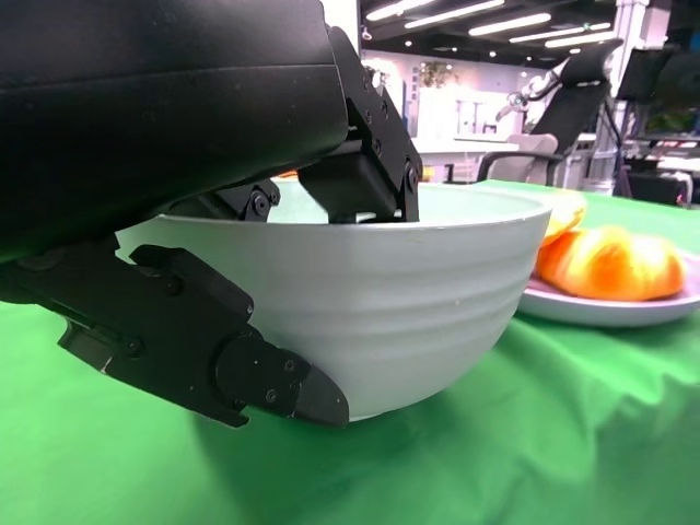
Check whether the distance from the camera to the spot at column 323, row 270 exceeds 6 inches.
no

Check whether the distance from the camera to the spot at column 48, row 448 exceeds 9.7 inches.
no

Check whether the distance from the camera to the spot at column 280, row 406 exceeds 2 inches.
yes

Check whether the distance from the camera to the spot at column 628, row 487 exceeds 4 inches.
yes

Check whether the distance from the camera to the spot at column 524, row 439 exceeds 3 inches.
yes

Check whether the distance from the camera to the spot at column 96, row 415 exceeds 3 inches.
yes

